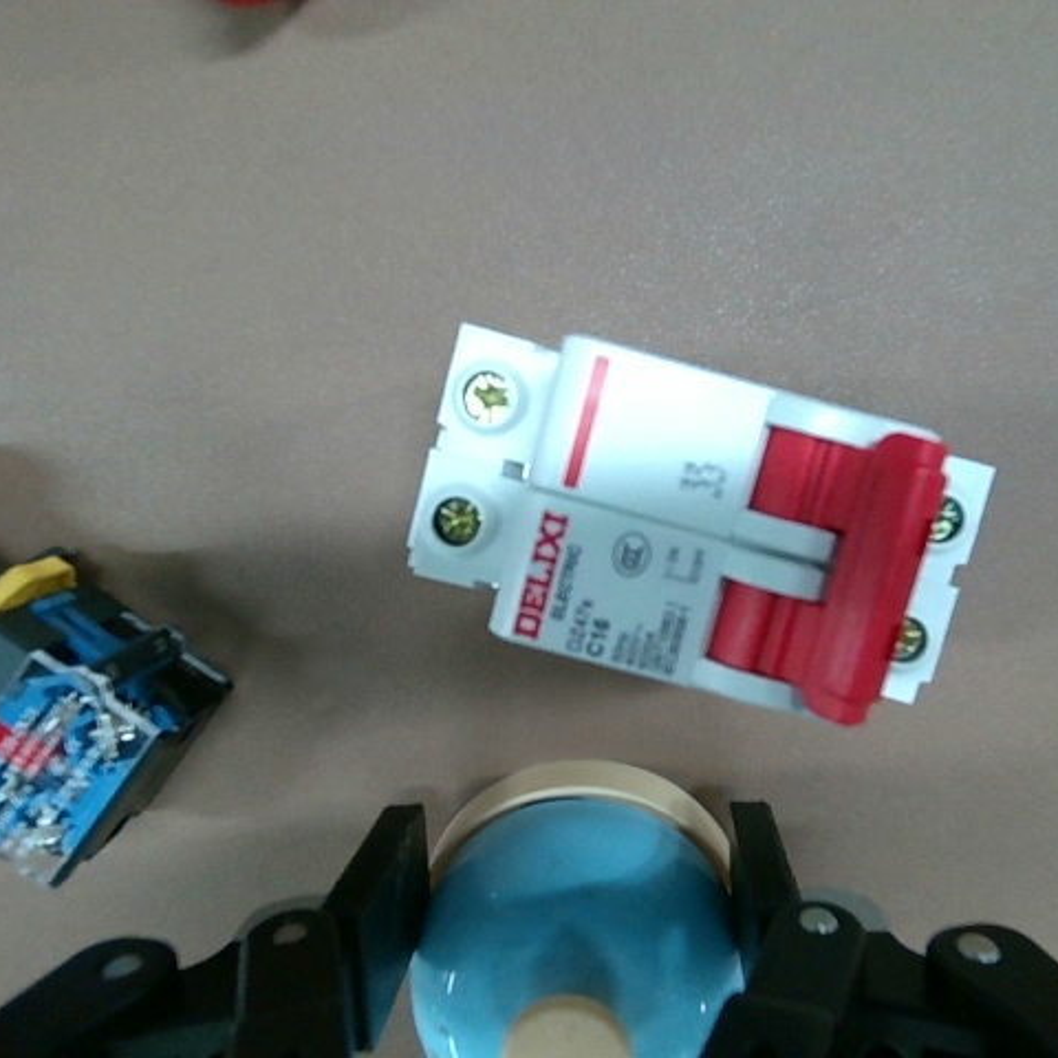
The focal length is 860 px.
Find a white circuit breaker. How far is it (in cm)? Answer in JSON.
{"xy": [677, 523], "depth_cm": 9.6}
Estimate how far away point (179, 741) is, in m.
0.149
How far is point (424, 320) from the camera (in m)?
0.156
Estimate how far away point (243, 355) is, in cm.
15.7
